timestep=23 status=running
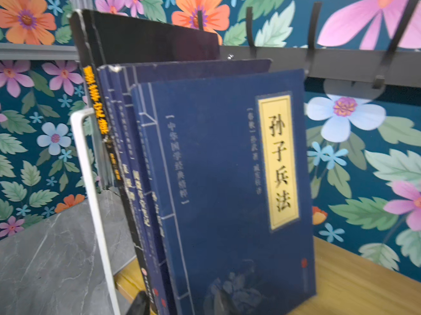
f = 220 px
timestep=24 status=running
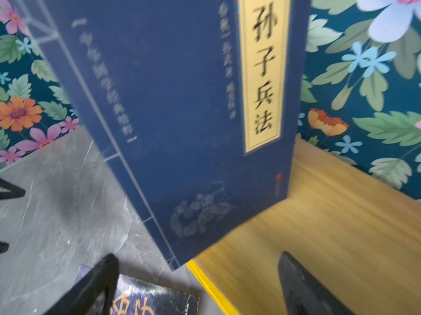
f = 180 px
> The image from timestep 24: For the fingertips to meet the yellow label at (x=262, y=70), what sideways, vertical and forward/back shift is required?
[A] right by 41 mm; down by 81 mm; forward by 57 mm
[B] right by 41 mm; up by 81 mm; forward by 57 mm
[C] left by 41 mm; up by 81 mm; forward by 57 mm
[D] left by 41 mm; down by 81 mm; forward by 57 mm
[B]
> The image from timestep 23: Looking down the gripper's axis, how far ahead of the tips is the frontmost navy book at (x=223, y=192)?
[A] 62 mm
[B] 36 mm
[A]
